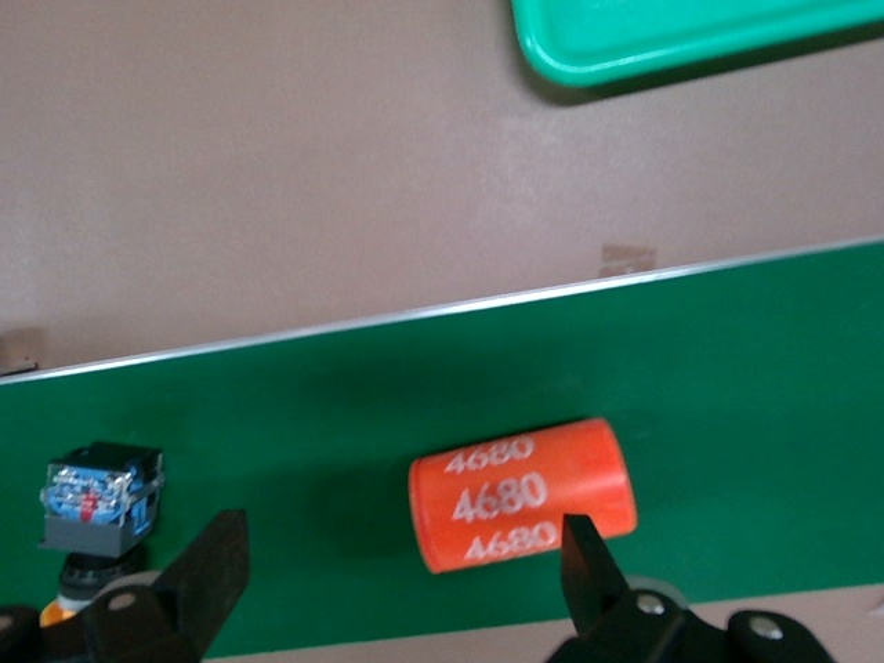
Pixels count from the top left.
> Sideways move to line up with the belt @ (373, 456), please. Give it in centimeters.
Left by 2.1 cm.
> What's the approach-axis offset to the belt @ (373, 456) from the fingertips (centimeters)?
Around 7.5 cm.
